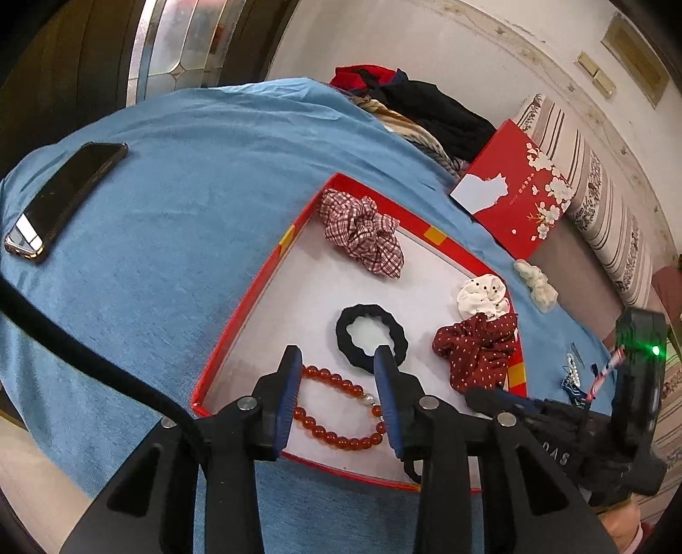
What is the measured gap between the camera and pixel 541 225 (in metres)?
0.434

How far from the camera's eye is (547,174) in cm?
38.8

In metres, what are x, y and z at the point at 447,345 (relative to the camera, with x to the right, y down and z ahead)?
(0.089, 0.049, 0.198)

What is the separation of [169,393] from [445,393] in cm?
19.5

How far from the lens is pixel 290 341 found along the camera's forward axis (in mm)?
160

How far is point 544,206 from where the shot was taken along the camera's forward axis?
0.417 meters

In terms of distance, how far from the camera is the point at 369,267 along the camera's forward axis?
225 mm

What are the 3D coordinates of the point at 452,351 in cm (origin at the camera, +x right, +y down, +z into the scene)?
(9.2, 5.3, 19.4)

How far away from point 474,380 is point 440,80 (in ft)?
2.946

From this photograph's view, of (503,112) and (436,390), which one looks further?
(503,112)

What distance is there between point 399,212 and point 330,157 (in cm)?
14.2

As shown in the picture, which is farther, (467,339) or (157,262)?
(467,339)

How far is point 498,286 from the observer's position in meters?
0.263

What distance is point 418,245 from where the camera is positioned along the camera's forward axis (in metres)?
0.297

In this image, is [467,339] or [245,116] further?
[245,116]

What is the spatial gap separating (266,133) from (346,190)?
6.30 inches

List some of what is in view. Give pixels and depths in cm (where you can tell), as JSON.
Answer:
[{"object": "orange-red bead bracelet", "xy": [337, 409]}, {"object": "red tray", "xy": [243, 315]}, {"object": "blue cloth", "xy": [171, 222], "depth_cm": 17.3}, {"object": "red-and-white checked scrunchie", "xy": [362, 235], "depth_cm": 20.3}, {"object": "black hair tie", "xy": [371, 335]}]

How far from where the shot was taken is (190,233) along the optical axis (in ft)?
0.577
